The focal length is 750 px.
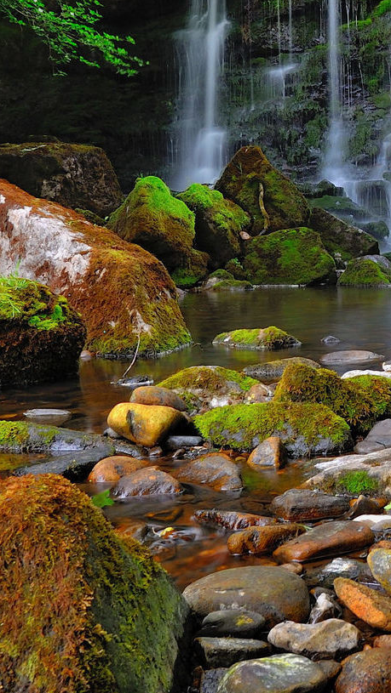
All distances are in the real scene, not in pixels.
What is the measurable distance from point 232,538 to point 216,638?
0.89 metres

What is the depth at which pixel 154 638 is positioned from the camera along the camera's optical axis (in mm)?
2238

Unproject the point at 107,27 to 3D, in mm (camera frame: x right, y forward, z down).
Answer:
(-3289, 27511, -11951)

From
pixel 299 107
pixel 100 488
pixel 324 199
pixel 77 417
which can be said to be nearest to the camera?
pixel 100 488

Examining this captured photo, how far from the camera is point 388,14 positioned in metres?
24.5

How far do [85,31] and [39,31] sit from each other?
3.96ft

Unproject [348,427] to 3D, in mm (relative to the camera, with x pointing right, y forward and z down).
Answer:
(991, 4853, 514)

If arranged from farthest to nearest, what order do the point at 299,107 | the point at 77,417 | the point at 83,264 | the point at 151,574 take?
the point at 299,107
the point at 83,264
the point at 77,417
the point at 151,574

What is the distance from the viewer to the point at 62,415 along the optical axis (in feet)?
19.3

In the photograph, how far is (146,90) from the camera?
1082 inches

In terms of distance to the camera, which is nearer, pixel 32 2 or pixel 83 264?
pixel 83 264

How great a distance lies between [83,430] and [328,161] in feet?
70.9

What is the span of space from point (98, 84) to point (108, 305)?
21.5m

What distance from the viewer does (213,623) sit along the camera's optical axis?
263cm

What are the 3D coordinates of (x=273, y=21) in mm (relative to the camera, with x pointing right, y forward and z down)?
(2823, 26258, -11831)

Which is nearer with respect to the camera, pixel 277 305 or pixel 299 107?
pixel 277 305

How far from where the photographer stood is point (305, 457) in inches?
182

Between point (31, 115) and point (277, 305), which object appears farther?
point (31, 115)

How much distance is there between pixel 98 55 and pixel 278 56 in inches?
259

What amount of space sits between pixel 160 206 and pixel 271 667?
43.0ft

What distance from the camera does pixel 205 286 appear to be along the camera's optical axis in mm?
15747

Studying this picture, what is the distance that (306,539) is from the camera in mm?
3300

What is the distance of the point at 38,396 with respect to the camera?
6637mm
